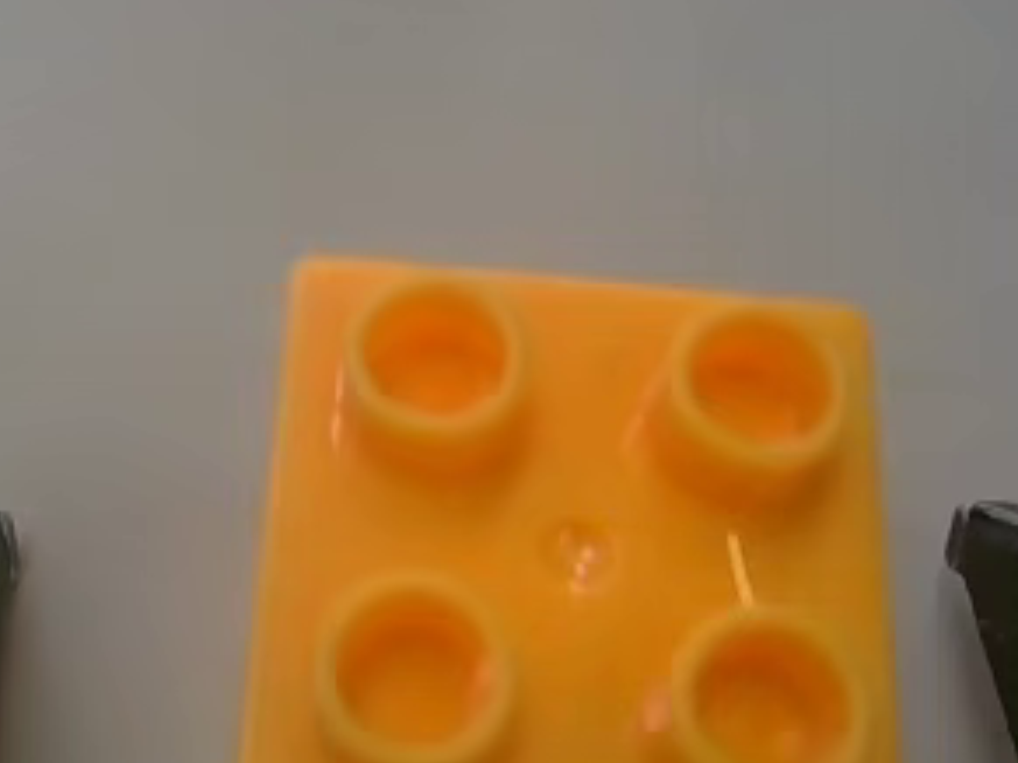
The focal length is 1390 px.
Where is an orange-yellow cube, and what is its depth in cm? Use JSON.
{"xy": [578, 631], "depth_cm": 7.8}
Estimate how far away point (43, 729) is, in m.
0.097
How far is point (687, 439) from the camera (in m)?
0.079
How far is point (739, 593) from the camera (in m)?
0.078
